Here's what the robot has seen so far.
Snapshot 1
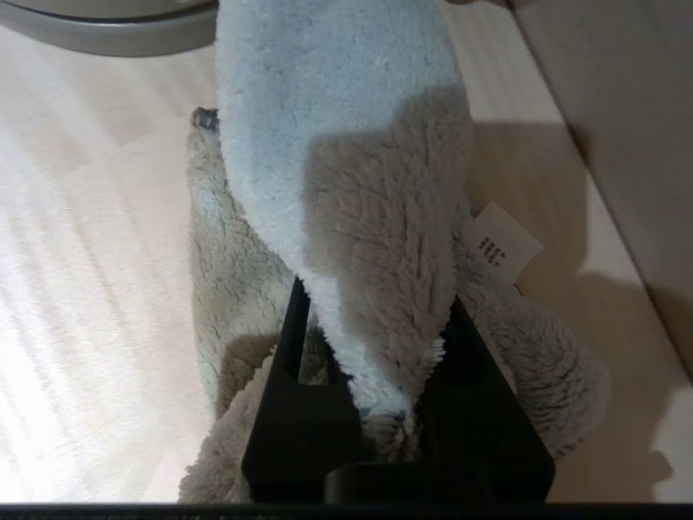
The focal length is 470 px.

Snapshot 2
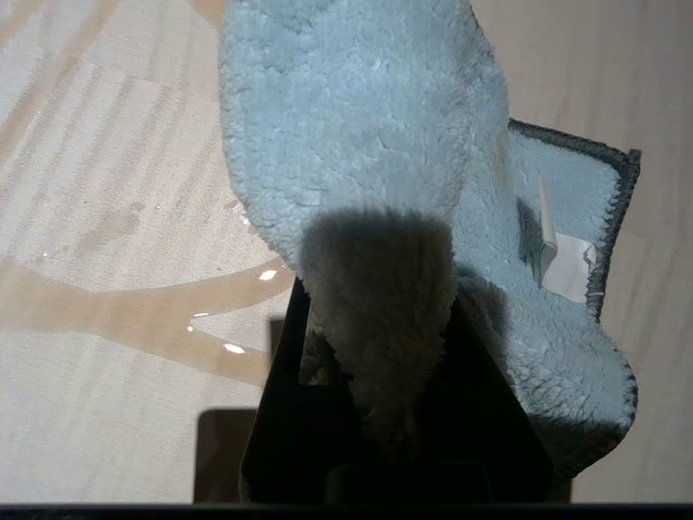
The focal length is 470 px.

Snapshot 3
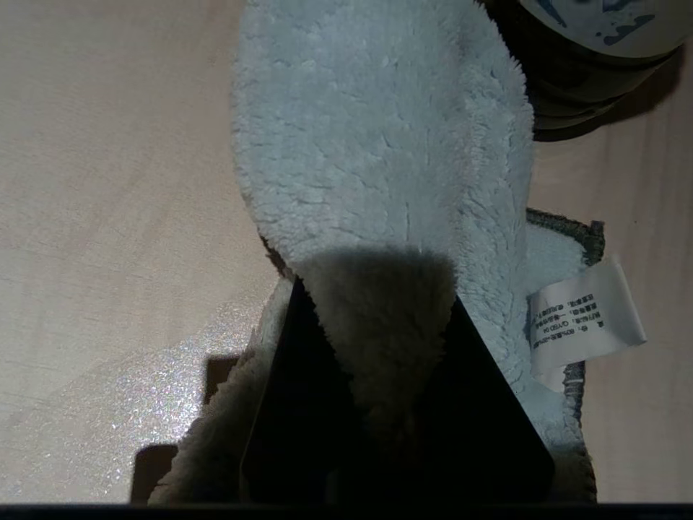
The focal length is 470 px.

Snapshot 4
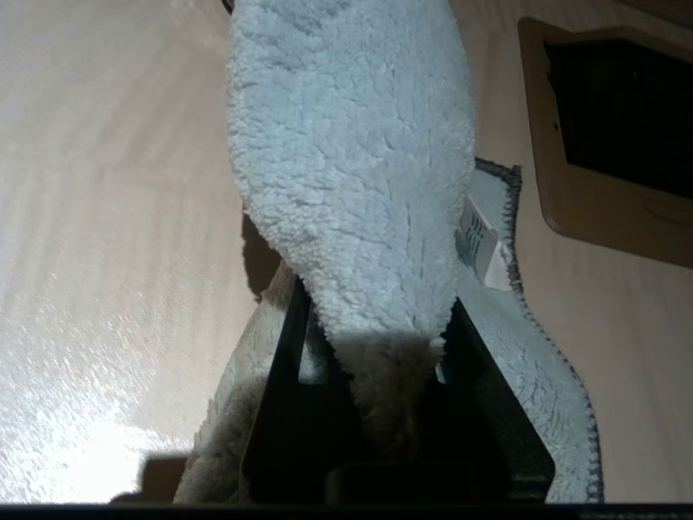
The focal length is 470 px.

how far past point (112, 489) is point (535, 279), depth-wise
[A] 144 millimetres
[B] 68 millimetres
B
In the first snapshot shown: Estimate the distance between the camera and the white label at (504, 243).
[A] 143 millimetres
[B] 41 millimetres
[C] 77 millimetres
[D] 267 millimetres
A
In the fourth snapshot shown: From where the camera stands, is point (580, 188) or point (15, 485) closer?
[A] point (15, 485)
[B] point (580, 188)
A
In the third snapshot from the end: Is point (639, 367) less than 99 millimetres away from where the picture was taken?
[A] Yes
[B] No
B
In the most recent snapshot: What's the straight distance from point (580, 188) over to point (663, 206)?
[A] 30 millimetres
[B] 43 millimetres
B
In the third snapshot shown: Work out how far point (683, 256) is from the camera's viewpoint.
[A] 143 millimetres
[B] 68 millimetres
A
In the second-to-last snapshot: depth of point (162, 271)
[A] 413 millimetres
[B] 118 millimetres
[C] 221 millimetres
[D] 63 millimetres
B
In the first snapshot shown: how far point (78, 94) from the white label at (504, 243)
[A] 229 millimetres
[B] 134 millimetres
B
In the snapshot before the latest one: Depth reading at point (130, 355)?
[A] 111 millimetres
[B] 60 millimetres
A
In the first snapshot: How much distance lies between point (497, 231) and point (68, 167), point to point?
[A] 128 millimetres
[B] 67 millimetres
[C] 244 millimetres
A
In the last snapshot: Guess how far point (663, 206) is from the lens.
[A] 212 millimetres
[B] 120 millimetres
A
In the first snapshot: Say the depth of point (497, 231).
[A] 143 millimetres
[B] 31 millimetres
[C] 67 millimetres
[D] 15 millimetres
A
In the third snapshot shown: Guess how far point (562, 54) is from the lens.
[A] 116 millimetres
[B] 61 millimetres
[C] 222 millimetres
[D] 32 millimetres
A
